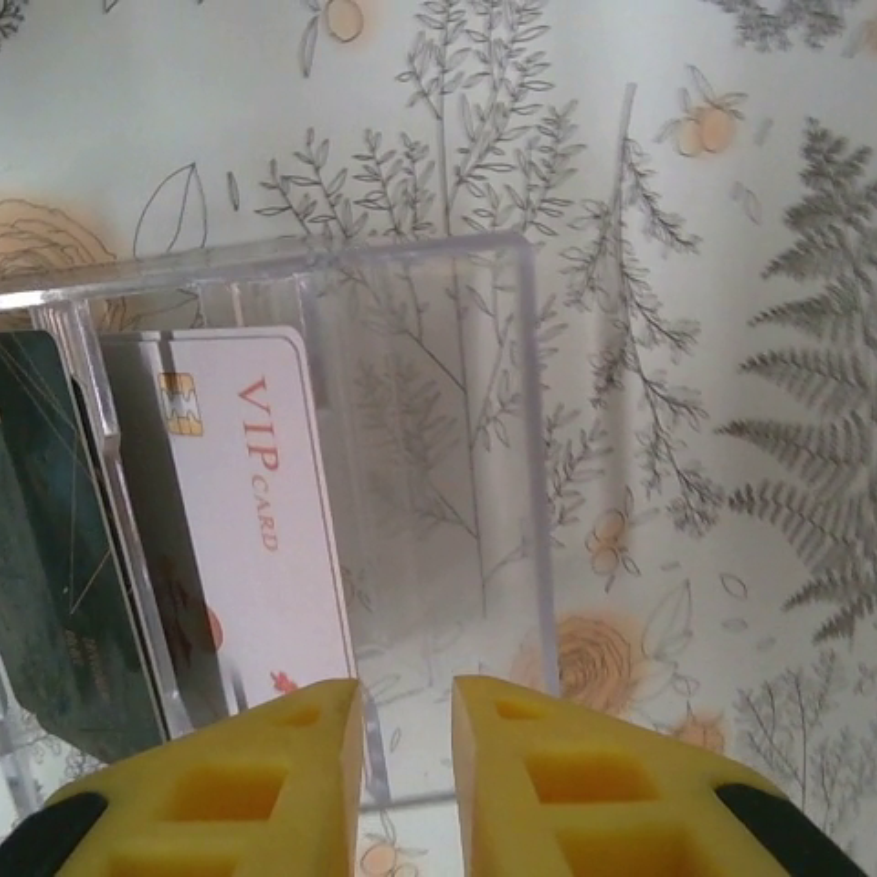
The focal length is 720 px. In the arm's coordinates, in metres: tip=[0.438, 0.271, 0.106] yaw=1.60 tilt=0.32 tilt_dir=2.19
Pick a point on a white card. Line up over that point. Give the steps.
White card: at (258, 503)
Spot straight below the gripper: (357, 602)
Gap right in the image ~ -0.015 m
Gap up in the image ~ 0.017 m
Image right, in the arm's axes = (cos(yaw), sin(yaw)) = (cos(1.60), sin(1.60)) = (-0.029, 1.000)
Image up, in the arm's axes = (-sin(yaw), cos(yaw)) = (-1.000, -0.029)
Move = gap right * image right + gap up * image up = -0.015 * (-0.029, 1.000) + 0.017 * (-1.000, -0.029) = (-0.017, -0.015) m
Goal = tip + move = (0.438, 0.271) + (-0.017, -0.015) = (0.421, 0.256) m
Distance to move = sqrt((-0.017)**2 + (-0.015)**2) = 0.023 m
Lined up to begin with (within 0.02 m)? 0.023 >= 0.02, so no
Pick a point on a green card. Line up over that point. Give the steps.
Green card: at (2, 530)
Spot straight below the gripper: (357, 602)
Gap right in the image ~ -0.063 m
Gap up in the image ~ 0.008 m
Image right, in the arm's axes = (cos(yaw), sin(yaw)) = (cos(1.60), sin(1.60)) = (-0.029, 1.000)
Image up, in the arm's axes = (-sin(yaw), cos(yaw)) = (-1.000, -0.029)
Move = gap right * image right + gap up * image up = -0.063 * (-0.029, 1.000) + 0.008 * (-1.000, -0.029) = (-0.006, -0.063) m
Goal = tip + move = (0.438, 0.271) + (-0.006, -0.063) = (0.432, 0.208) m
Distance to move = sqrt((-0.006)**2 + (-0.063)**2) = 0.063 m
Lined up to begin with (within 0.02 m)? 0.063 >= 0.02, so no
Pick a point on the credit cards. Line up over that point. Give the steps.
Credit cards: at (159, 530)
Spot straight below the gripper: (357, 602)
Gap right in the image ~ -0.033 m
Gap up in the image ~ 0.008 m
Image right, in the arm's axes = (cos(yaw), sin(yaw)) = (cos(1.60), sin(1.60)) = (-0.029, 1.000)
Image up, in the arm's axes = (-sin(yaw), cos(yaw)) = (-1.000, -0.029)
Move = gap right * image right + gap up * image up = -0.033 * (-0.029, 1.000) + 0.008 * (-1.000, -0.029) = (-0.007, -0.033) m
Goal = tip + move = (0.438, 0.271) + (-0.007, -0.033) = (0.431, 0.238) m
Distance to move = sqrt((-0.007)**2 + (-0.033)**2) = 0.034 m
Lined up to begin with (within 0.02 m)? 0.034 >= 0.02, so no
